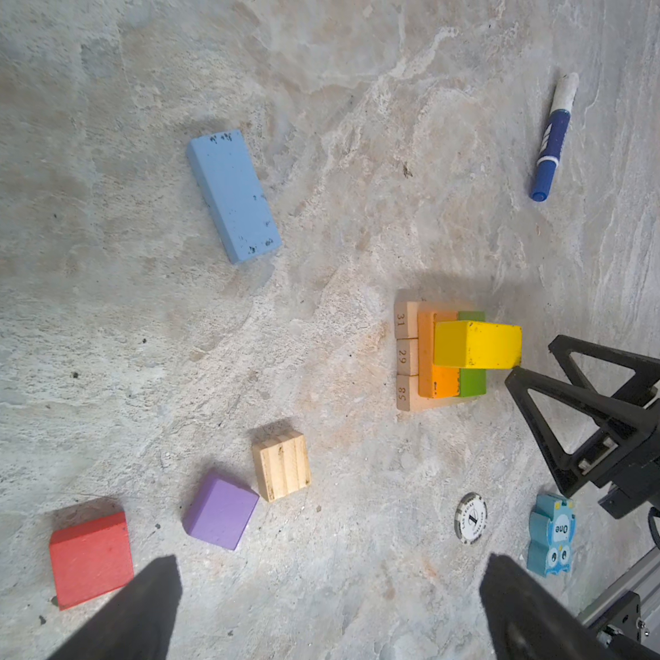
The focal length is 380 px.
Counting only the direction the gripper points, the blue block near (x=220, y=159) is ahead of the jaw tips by 6.5 in.
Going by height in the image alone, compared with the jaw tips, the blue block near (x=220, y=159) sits higher.
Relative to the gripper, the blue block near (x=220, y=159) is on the left.
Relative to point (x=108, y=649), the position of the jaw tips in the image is higher.
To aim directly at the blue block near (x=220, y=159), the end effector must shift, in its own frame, up.
